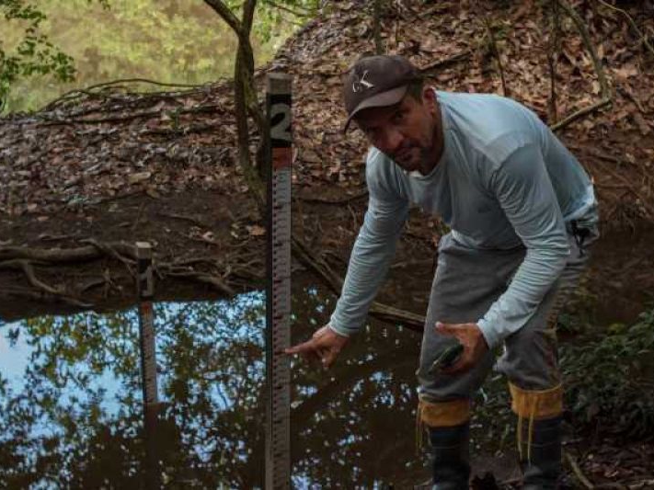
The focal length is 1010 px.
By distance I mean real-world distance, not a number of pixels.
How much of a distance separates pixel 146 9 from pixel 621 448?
59.8 ft

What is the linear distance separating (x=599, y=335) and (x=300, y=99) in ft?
18.2

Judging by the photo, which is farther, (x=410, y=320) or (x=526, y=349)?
(x=410, y=320)

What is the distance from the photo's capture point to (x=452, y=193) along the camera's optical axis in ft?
11.0

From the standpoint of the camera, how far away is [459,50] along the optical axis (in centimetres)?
1164

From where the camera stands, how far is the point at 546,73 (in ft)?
37.2

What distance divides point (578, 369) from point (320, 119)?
602 centimetres

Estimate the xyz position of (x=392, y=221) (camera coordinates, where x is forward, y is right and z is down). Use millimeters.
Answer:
(3671, 238, -87)

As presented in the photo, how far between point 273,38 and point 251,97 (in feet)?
45.9

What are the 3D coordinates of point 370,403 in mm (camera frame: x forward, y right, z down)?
(6419, 275, 1008)

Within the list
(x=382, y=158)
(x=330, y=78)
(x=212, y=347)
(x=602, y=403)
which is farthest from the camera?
(x=330, y=78)

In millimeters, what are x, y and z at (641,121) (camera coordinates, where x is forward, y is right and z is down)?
(10642, 3319, -1300)

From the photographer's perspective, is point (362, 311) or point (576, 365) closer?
point (362, 311)

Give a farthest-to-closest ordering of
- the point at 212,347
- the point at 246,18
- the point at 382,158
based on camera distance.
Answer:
the point at 212,347, the point at 246,18, the point at 382,158

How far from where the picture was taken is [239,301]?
8270 mm

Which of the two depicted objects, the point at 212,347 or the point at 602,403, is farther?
the point at 212,347

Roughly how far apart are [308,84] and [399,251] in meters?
3.14

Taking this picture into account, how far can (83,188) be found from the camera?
380 inches

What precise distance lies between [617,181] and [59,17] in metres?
15.1

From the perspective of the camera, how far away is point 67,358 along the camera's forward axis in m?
7.23

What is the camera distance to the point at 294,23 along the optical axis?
1514cm

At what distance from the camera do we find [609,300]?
798 centimetres

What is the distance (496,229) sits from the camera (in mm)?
3478
